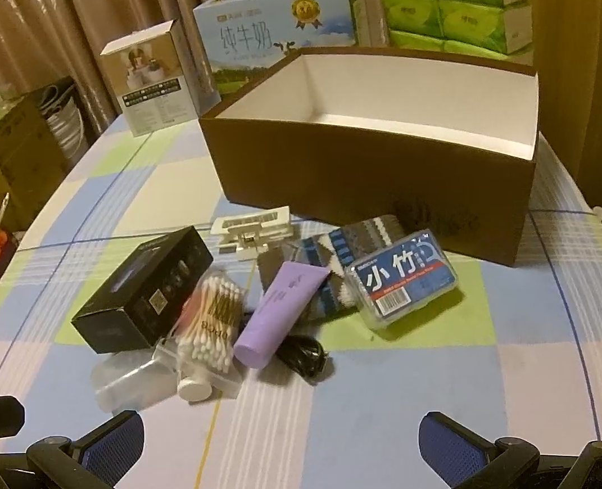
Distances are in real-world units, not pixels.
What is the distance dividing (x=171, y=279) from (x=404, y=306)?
0.20 meters

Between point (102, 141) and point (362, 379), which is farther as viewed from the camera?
point (102, 141)

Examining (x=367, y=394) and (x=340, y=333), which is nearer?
(x=367, y=394)

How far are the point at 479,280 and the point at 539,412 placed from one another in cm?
13.8

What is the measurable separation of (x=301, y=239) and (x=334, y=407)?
0.20 m

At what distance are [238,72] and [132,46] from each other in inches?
7.70

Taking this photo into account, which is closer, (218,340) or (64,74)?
(218,340)

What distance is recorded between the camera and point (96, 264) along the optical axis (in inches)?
19.11

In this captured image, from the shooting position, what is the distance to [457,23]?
0.60 m

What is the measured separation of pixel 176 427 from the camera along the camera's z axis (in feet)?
0.98

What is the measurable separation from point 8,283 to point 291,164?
43.5cm

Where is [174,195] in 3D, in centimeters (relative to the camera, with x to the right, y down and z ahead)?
(-17.2, -7.1, 56.0)

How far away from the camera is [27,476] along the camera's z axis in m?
0.07

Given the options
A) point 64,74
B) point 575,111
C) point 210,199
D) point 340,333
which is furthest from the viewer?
point 64,74

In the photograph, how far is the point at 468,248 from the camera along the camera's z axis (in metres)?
0.38

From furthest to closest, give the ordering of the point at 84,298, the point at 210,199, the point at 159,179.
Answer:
the point at 159,179
the point at 210,199
the point at 84,298

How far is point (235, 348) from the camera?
300 mm

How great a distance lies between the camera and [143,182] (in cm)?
61.0

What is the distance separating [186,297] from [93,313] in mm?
86

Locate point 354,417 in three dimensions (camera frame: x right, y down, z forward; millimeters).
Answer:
(40, 124, 283)

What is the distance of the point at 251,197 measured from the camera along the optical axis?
19.21 inches

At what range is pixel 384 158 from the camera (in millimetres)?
362

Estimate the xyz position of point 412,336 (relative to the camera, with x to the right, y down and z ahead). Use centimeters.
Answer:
(9.2, 7.3, 32.9)
